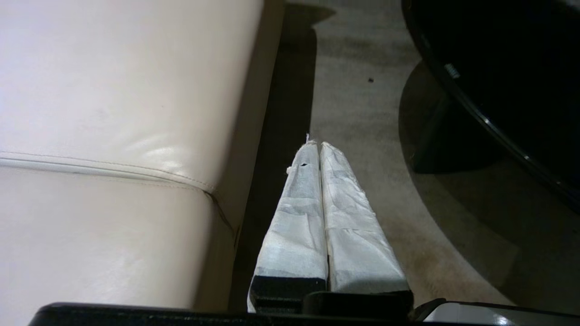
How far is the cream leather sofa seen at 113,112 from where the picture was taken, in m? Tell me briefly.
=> The distance between the lens and the cream leather sofa seen at 113,112 is 0.360 meters.
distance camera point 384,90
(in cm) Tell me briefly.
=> Point 384,90 lies at roughly 96.6 centimeters from the camera.
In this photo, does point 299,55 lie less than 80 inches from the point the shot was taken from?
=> Yep
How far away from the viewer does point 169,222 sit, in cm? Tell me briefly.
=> In camera coordinates, point 169,222 has a depth of 30.2 centimeters.
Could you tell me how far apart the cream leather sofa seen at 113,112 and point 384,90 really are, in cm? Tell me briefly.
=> The Euclidean distance from the cream leather sofa seen at 113,112 to point 384,90 measures 82.9 centimeters.
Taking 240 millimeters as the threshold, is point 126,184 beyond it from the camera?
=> Yep
